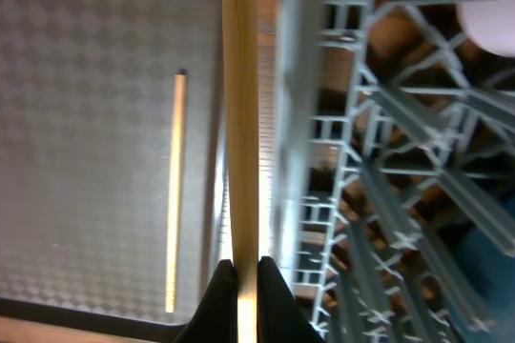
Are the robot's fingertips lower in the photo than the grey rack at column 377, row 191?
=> Yes.
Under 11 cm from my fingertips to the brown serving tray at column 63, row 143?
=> No
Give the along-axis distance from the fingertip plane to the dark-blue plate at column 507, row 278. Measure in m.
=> 0.057 m along the approach axis.
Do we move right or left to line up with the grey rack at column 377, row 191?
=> From what I can see, right.
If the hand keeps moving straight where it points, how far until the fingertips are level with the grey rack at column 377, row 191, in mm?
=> 87 mm forward.
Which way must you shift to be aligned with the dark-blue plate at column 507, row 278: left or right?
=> That's right.
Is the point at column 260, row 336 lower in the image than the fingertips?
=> Yes.
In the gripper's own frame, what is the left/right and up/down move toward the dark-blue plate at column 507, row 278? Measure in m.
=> It's 0.141 m right and 0.052 m down in the gripper's frame.
